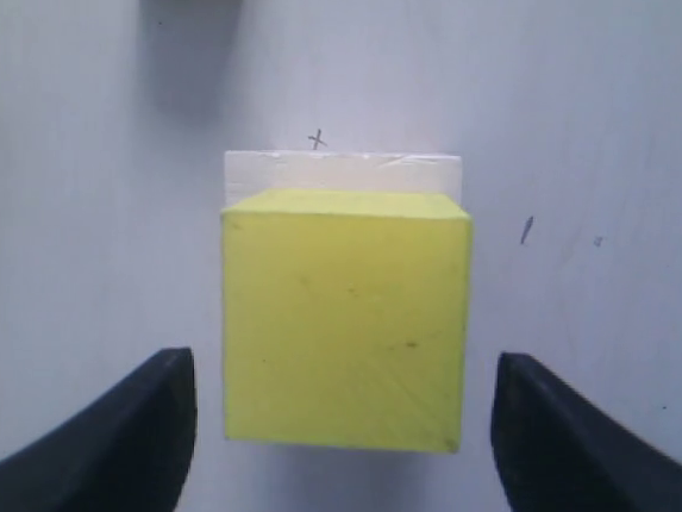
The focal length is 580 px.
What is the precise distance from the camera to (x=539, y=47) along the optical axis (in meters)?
0.257

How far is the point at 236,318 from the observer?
0.143 m

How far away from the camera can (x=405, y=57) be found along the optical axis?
26.3cm

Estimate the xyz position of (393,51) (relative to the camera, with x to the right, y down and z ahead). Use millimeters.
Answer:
(24, -92, 263)

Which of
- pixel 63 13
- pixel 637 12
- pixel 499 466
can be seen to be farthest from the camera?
pixel 63 13

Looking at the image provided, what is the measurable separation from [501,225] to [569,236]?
0.102 feet

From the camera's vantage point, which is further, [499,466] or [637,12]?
[637,12]

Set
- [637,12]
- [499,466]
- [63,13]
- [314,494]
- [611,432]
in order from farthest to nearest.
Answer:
[314,494]
[63,13]
[637,12]
[499,466]
[611,432]

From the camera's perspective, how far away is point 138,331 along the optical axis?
0.298 metres

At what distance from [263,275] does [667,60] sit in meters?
0.216

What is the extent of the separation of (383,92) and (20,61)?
0.566 ft

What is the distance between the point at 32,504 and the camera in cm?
6.6

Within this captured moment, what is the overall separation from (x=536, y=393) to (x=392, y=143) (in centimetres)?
18.8

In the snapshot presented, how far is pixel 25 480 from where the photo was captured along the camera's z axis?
7.2 cm

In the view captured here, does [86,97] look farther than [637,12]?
Yes

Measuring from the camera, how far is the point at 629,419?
0.285m

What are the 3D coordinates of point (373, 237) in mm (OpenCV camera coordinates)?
(8, -4, 136)

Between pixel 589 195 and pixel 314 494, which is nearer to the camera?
pixel 589 195

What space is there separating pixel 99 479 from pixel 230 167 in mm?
132

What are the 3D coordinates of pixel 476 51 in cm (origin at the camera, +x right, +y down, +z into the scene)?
(6.1, -9.1, 26.0)

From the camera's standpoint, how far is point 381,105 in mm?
268

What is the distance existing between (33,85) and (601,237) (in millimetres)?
276

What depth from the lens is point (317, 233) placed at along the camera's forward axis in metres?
0.137
